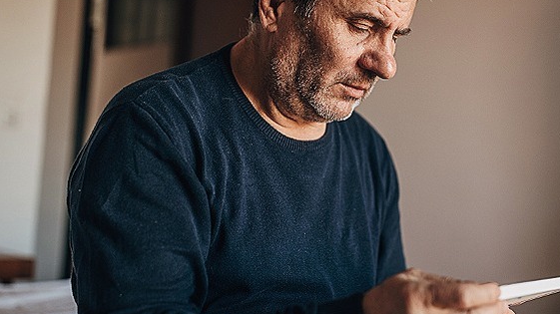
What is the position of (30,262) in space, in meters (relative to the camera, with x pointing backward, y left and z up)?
(-3.34, 1.00, -0.42)

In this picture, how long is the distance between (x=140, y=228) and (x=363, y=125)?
0.68 metres

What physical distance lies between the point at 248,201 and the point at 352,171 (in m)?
0.29

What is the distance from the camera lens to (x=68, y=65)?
4.74 m

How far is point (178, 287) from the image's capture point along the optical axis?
0.99m

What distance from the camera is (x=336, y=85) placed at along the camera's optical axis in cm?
125

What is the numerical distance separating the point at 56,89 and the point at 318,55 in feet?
12.2

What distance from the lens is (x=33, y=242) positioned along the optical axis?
4273mm

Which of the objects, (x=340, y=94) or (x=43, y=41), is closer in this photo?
(x=340, y=94)

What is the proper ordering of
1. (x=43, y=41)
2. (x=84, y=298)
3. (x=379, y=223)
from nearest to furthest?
1. (x=84, y=298)
2. (x=379, y=223)
3. (x=43, y=41)

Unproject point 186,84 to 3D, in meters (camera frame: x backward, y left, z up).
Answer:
(-1.20, 0.14, 0.11)

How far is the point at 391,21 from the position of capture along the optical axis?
1.22 metres

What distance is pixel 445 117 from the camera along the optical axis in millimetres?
3345

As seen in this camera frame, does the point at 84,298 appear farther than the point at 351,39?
No

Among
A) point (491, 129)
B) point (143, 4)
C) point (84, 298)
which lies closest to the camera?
point (84, 298)

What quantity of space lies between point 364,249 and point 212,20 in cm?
352

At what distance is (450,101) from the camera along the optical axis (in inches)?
131

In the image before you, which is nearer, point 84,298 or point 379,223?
point 84,298

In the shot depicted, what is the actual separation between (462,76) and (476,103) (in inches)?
5.3

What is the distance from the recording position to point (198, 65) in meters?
1.27

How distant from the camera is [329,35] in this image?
122cm

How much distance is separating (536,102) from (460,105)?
367 millimetres

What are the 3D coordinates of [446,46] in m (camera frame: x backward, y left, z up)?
(-3.36, -0.69, 0.46)
